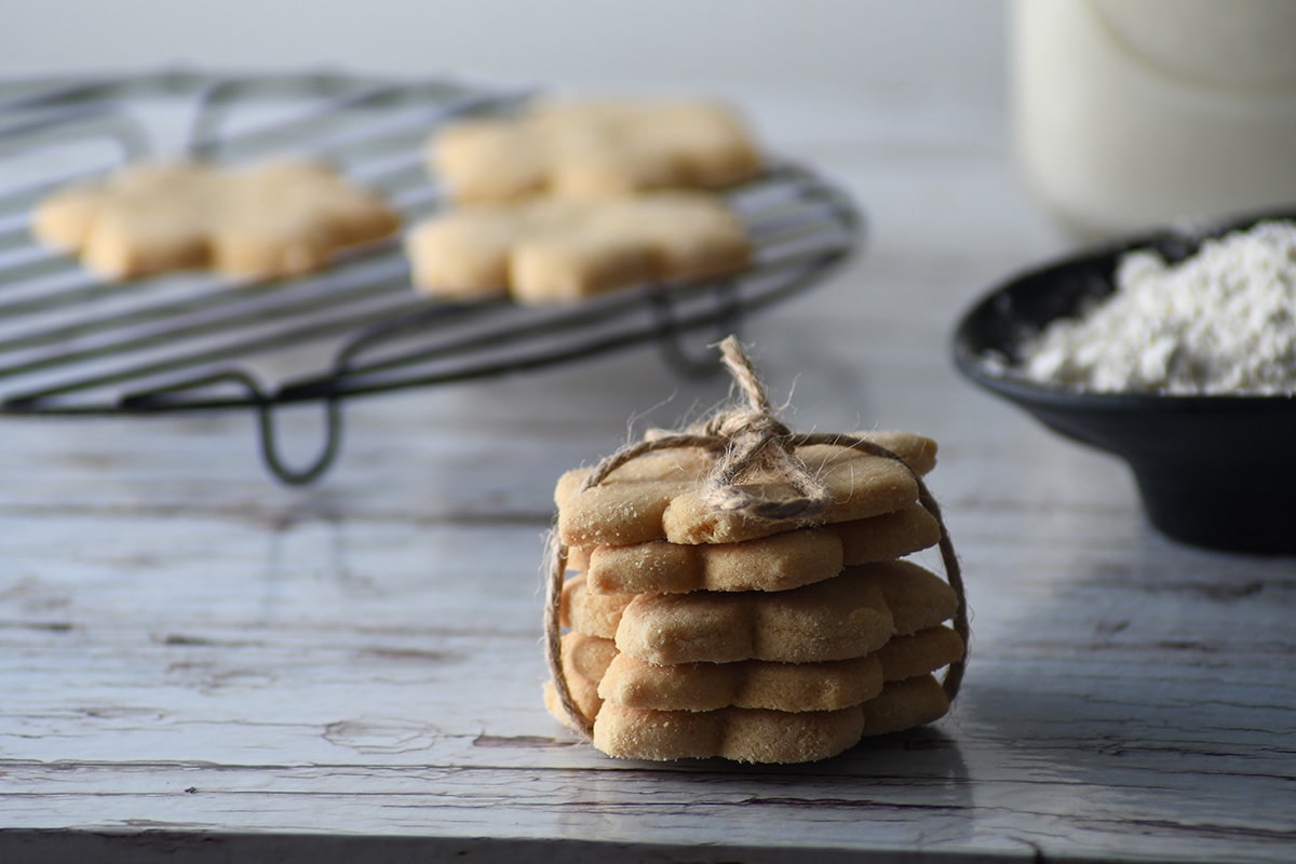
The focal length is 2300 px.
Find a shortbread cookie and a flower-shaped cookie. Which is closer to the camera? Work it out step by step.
Shortbread cookie: at (753, 677), depth ≈ 33.0 cm
Flower-shaped cookie: at (212, 220), depth ≈ 52.0 cm
Depths: 33.0 < 52.0
Answer: shortbread cookie
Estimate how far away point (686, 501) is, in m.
0.327
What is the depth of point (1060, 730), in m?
0.352
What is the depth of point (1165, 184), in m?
0.566
